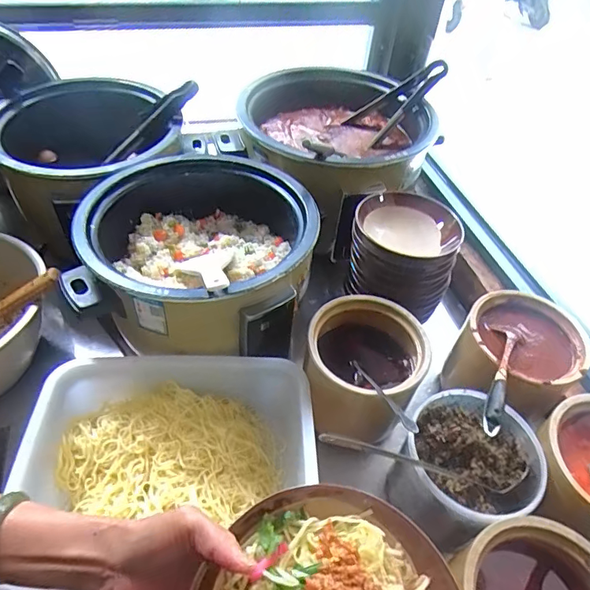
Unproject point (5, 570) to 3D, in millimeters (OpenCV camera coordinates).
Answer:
(-207, 197, 330)

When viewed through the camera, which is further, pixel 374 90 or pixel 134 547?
pixel 374 90

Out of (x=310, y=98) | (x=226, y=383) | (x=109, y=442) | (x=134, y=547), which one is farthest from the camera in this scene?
(x=310, y=98)

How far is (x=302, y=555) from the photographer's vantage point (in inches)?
12.86

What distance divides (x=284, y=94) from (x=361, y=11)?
0.39 meters

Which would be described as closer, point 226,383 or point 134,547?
point 134,547

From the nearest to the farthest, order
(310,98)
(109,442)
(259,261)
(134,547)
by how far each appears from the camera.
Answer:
(134,547), (109,442), (259,261), (310,98)

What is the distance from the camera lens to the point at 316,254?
3.130 ft

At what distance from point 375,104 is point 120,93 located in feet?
1.71

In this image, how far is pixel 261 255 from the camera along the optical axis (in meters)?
0.75

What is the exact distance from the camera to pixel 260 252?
754 millimetres

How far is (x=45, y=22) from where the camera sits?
780 millimetres

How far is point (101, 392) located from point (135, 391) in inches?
1.72

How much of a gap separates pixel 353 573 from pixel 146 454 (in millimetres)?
366

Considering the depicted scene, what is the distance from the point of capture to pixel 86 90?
867 millimetres

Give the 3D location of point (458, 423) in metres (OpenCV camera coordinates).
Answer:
(0.199, 0.157, 0.563)

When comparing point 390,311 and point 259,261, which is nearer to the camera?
point 390,311

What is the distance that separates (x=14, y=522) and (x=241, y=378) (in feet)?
1.12

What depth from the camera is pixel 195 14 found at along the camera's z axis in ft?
2.79

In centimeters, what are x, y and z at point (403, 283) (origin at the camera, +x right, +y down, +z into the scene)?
(17.2, -1.9, 73.3)

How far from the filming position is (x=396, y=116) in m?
0.96

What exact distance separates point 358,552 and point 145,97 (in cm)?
86.3

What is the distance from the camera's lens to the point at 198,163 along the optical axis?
30.01 inches
